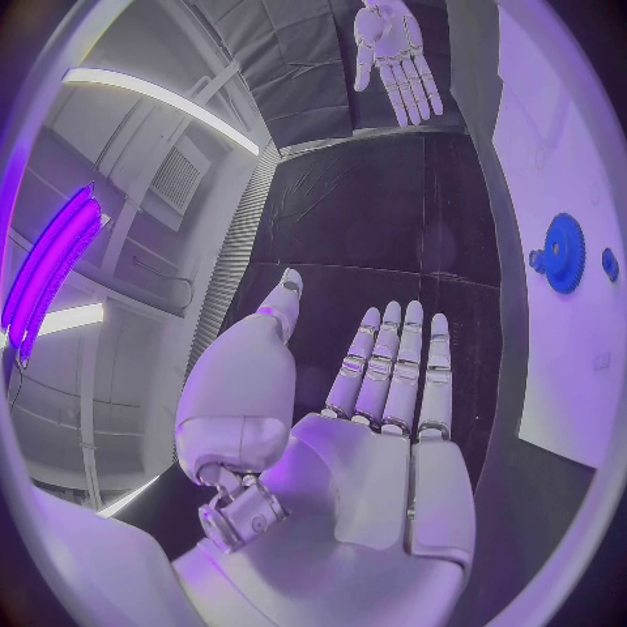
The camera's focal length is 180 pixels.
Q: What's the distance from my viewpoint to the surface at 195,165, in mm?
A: 1336 millimeters
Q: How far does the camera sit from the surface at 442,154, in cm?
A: 65.9 centimeters
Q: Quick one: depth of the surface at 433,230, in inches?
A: 24.7 inches
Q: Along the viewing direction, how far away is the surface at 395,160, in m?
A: 0.782 meters
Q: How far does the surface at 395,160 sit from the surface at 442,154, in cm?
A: 26.7 centimeters
